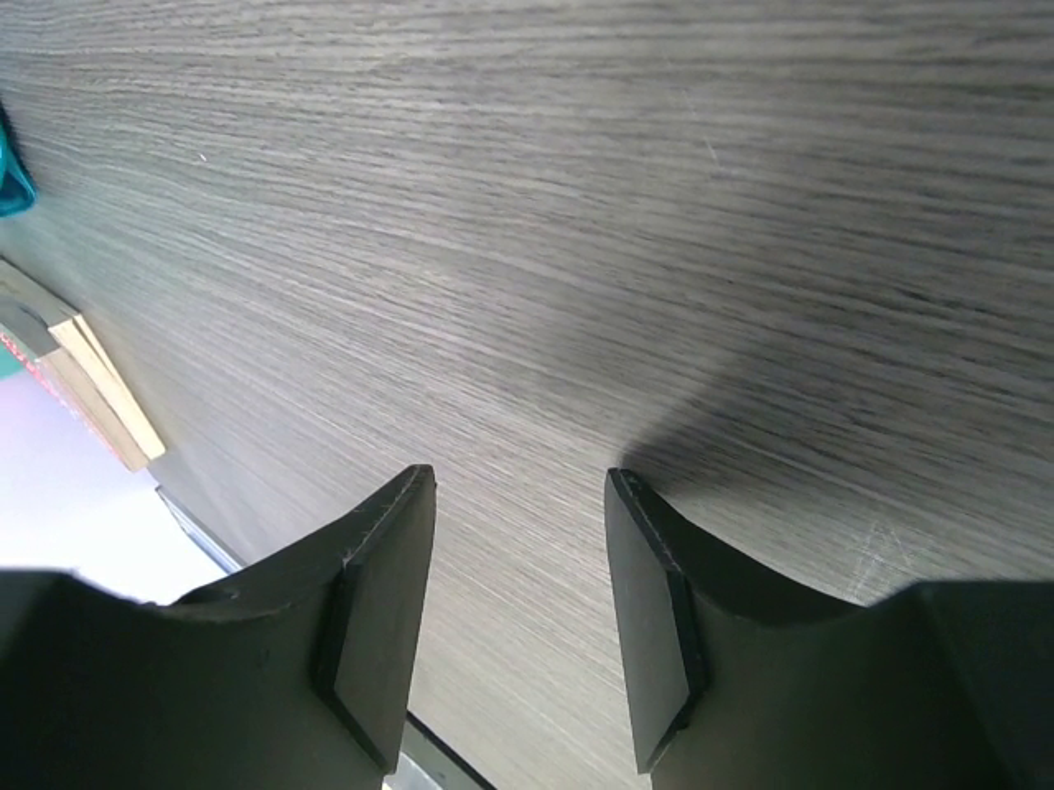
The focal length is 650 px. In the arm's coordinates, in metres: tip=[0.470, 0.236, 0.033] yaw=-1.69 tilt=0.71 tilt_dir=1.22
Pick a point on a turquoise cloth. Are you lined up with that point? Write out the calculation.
Turquoise cloth: at (17, 188)
Going straight down, the gripper lands at: (559, 435)
Error right in the image: about -0.359 m
Error up in the image: about -0.033 m (measured in the arm's xy plane; from this camera angle, the point appears above the landing spot)
Image right, in the arm's axes = (cos(yaw), sin(yaw)) = (cos(-1.69), sin(-1.69)) = (-0.119, -0.993)
Image up, in the arm's axes = (-sin(yaw), cos(yaw)) = (0.993, -0.119)
Move = error right * image right + error up * image up = -0.359 * (-0.119, -0.993) + (-0.033) * (0.993, -0.119) = (0.010, 0.360) m
Target = tip + move = (0.470, 0.236) + (0.010, 0.360) = (0.480, 0.596) m
Length of the move = sqrt(0.010^2 + 0.360^2) = 0.360 m
Lined up (within 0.02 m)? 0.360 >= 0.02, so no
